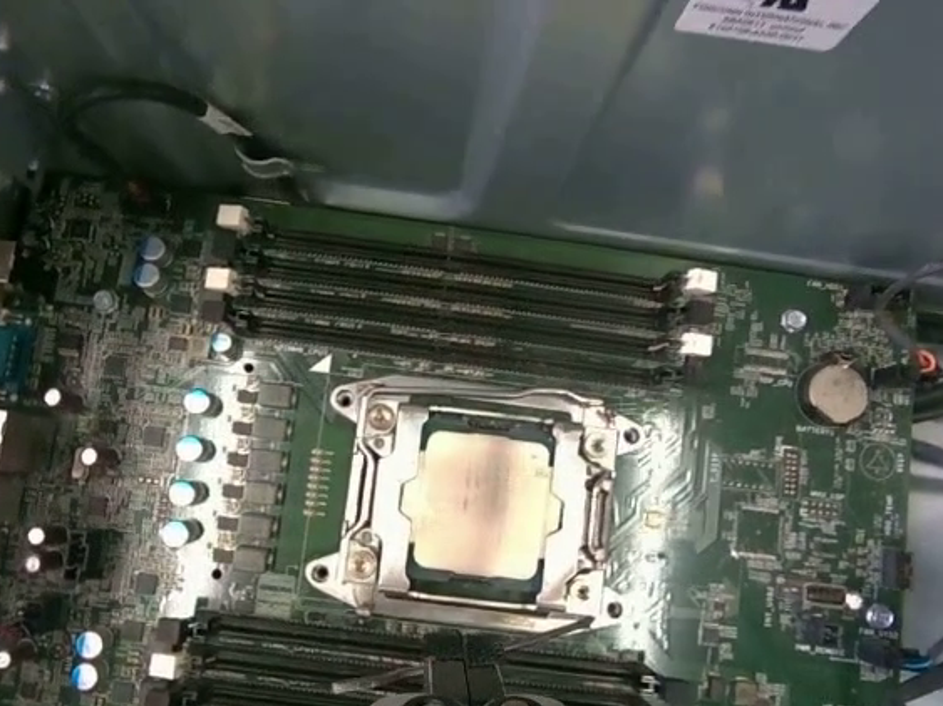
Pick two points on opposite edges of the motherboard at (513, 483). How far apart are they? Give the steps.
Real size ≈ 29.5 cm
Opposite edges: (22, 490), (906, 479)
Size in pixels = √((906 - 22)² + (490 - 479)²) = 884 px
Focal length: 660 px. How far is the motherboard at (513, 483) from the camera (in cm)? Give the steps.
Distance from the camera = focal length × real size / size in pixels = 660 × 29.5 / 884 = 22.0 cm
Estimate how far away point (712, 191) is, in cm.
18.6
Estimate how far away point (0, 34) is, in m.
0.151
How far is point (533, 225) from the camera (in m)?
0.224
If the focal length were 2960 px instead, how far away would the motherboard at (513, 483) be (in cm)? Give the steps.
Distance from the camera = focal length × real size / size in pixels = 2960 × 29.5 / 884 = 98.8 cm
